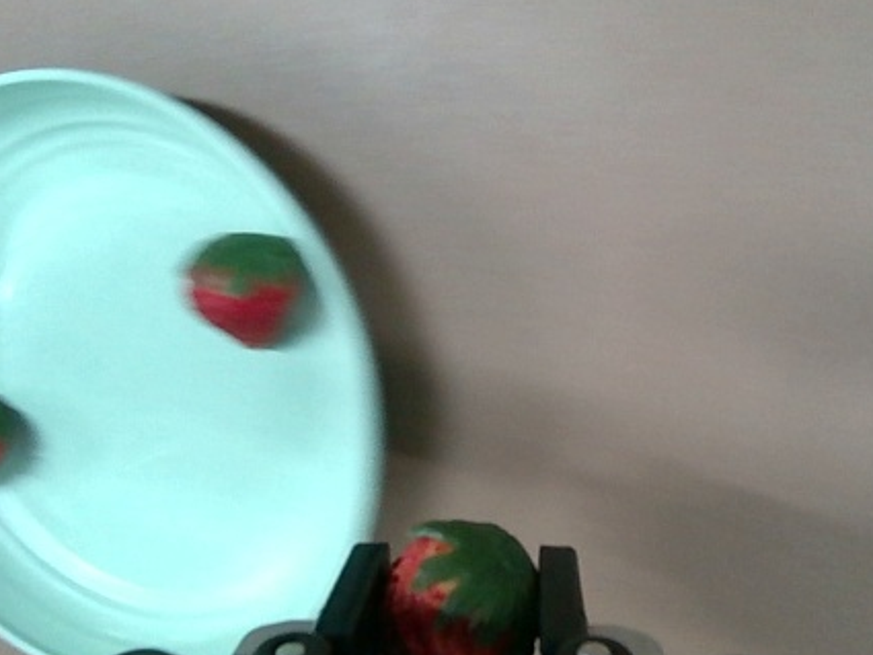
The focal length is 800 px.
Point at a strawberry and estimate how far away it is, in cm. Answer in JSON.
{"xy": [459, 645], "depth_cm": 13.1}
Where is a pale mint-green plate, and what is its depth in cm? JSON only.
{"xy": [118, 456], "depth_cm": 27.3}
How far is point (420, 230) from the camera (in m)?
0.231
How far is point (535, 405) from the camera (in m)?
0.233
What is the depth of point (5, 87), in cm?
23.1
